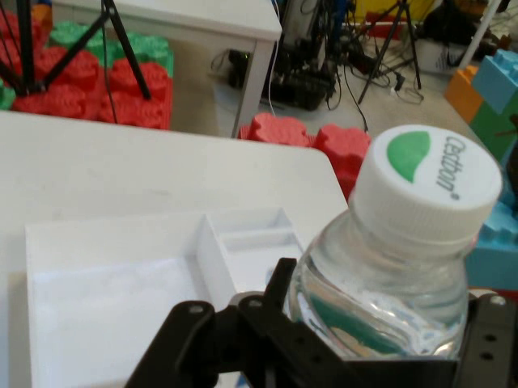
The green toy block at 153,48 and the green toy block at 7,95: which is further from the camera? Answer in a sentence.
The green toy block at 153,48 is further.
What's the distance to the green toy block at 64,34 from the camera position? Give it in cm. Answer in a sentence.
It's about 113.0 centimeters away.
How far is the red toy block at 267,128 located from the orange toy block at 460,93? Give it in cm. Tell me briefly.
Around 185.8 centimeters.
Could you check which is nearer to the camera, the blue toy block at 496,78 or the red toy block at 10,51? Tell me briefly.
Should be the red toy block.
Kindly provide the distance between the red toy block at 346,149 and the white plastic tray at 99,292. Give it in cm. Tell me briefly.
Approximately 62.3 centimeters.
